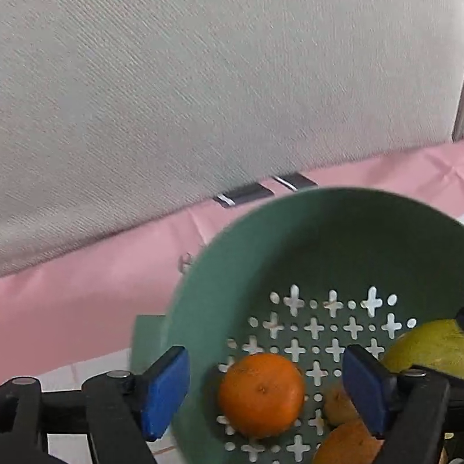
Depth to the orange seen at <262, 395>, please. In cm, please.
21.9 centimetres
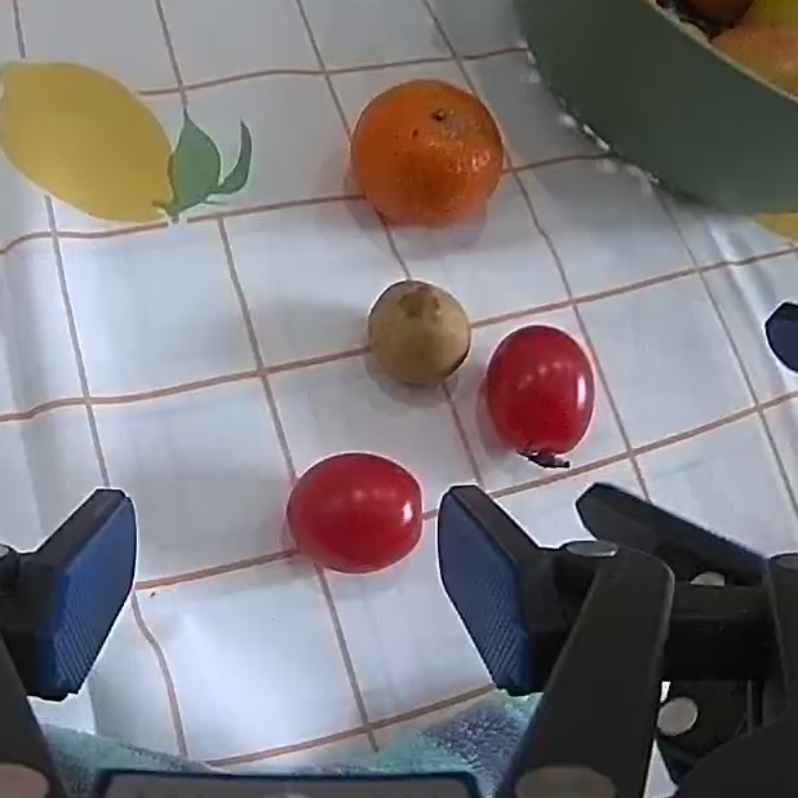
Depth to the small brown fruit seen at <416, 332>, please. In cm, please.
25.0 centimetres
